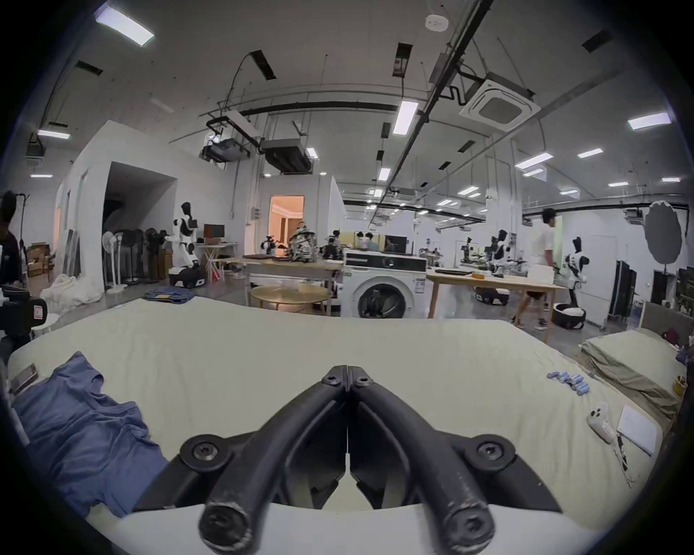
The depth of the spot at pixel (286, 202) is 626.9cm.
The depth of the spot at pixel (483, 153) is 468.4cm.
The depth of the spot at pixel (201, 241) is 446.2cm.
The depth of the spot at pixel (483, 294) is 360.0cm.
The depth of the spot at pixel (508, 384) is 40.6cm.
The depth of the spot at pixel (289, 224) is 642.9cm.
